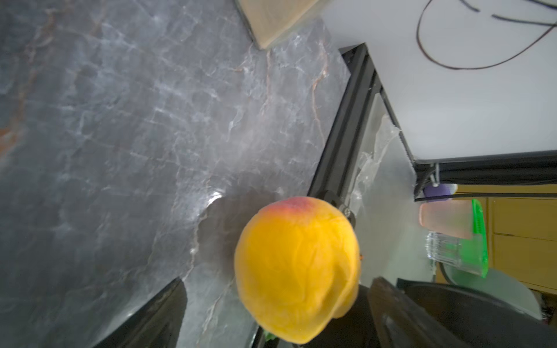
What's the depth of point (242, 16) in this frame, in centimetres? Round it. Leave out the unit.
15

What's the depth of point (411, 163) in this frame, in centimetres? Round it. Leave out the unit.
40

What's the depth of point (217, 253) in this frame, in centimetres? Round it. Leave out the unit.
13

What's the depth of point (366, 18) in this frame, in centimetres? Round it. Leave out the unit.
25

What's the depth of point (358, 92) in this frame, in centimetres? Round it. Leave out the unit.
26

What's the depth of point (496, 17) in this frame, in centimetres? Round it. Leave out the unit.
21

